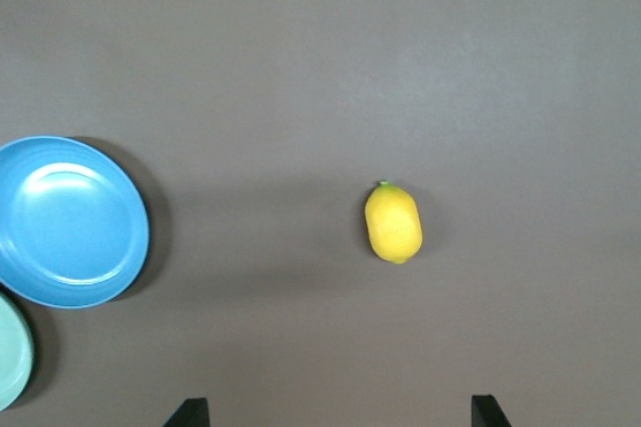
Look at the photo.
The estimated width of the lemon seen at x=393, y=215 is 5.6 centimeters.
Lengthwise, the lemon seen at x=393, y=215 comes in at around 9.2 centimeters.
